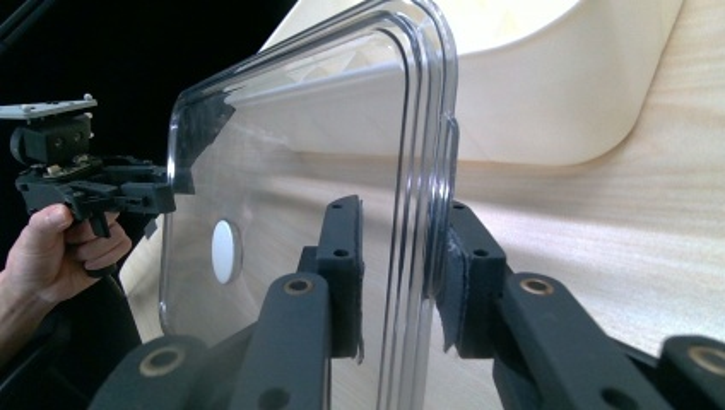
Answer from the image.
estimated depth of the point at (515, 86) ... 132 mm
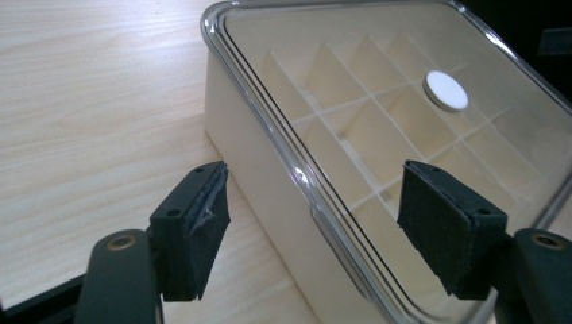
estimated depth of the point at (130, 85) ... 218 mm
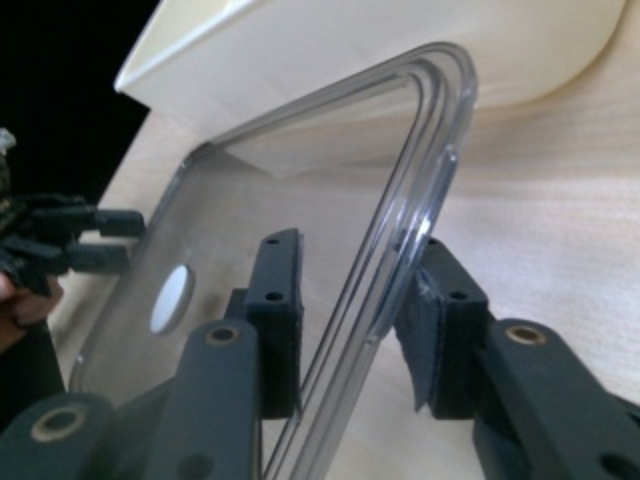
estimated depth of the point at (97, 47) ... 1139 mm
